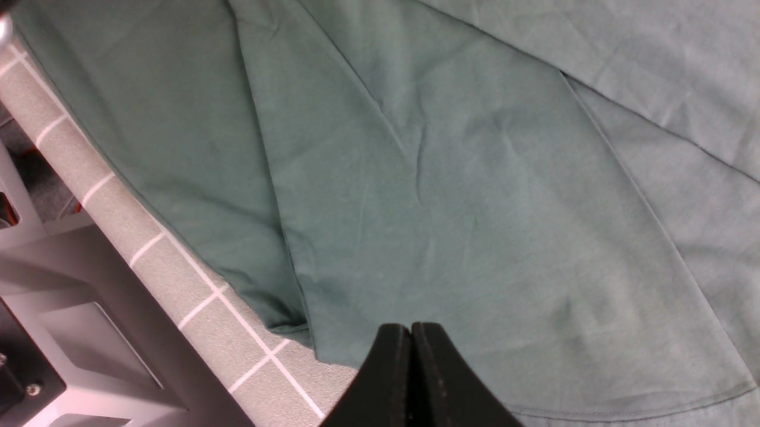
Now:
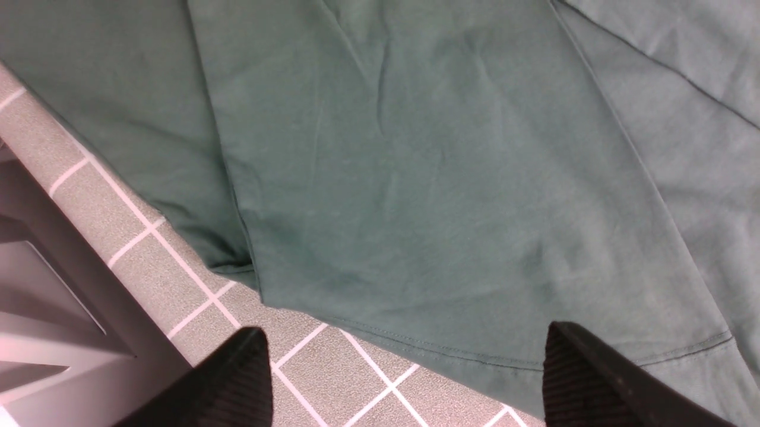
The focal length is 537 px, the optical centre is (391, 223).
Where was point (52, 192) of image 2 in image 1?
[132, 263]
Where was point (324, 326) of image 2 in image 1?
hidden
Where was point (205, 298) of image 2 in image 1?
[264, 354]
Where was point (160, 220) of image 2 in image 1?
[225, 286]
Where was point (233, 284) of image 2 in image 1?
[287, 342]
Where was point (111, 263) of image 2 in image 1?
[182, 324]
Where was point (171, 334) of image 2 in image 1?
[232, 388]
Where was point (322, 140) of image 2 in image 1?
[367, 211]
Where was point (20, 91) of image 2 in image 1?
[109, 176]
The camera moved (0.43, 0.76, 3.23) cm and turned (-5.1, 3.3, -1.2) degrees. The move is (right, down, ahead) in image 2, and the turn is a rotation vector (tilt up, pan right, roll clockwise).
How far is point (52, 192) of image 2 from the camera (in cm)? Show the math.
Same point in image 1: (132, 263)
Lens distortion: small
With the camera's turn undone = (132, 263) rotated by (5.1, -3.3, 1.2) degrees = (93, 210)
Parallax in x = 93 - 52 = 41 px
Pixels from centre = 93 - 391 = -298 px
Depth = (focal length * move right - pixels from centre * move ahead) / parallax = (537 * 0.43 - (-298) * 3.23) / 41 = (230.91 - (-962.54)) / 41 = 1193.45 / 41 = 29.1 cm
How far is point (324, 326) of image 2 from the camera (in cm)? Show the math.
Same point in image 1: hidden, so can't triangulate
Depth by eye ~ 28.6 cm
